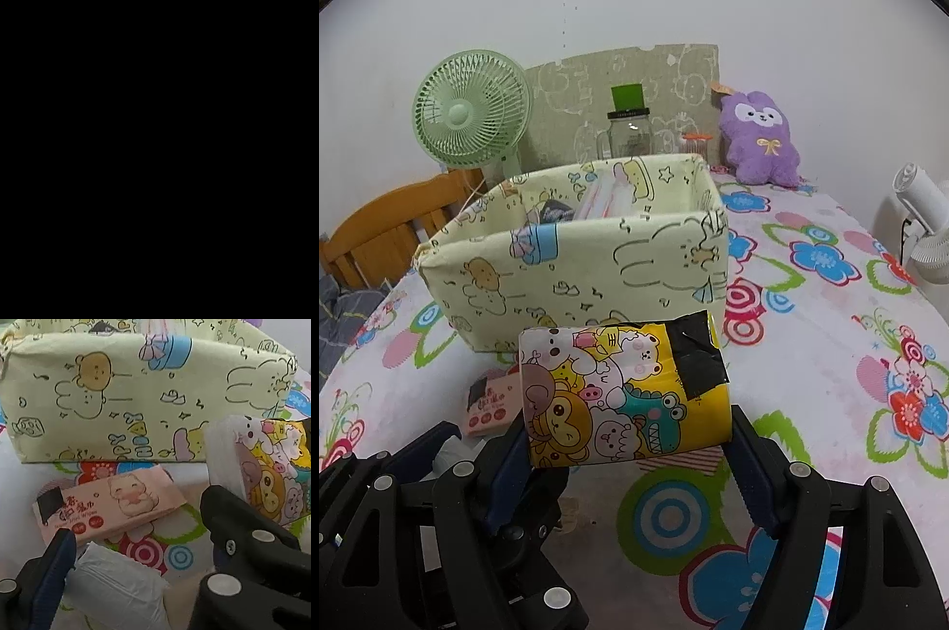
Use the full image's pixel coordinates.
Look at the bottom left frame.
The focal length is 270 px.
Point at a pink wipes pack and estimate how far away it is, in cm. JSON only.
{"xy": [109, 504], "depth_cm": 16.3}
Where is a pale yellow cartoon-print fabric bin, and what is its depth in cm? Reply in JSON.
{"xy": [140, 395], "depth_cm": 15.6}
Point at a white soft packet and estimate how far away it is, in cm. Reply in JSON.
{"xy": [127, 596], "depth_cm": 9.5}
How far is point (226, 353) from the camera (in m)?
0.141
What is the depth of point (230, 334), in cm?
23.5
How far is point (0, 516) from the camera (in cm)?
15.8
